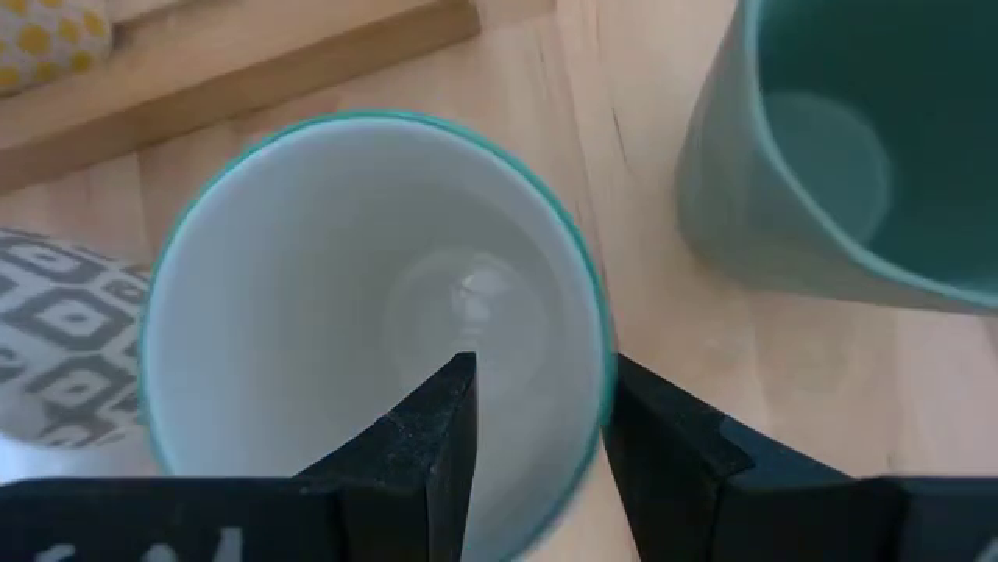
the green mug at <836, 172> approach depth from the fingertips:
7.7 centimetres
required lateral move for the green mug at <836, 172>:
right
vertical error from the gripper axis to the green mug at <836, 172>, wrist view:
up: 3.2 centimetres
